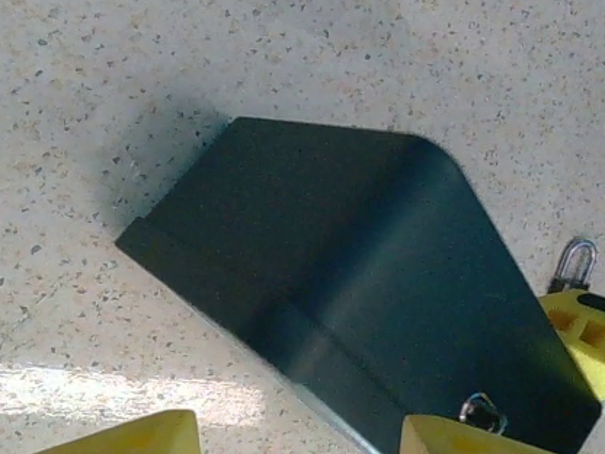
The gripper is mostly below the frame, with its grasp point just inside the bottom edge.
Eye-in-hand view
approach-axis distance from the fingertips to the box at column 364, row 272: 6 cm
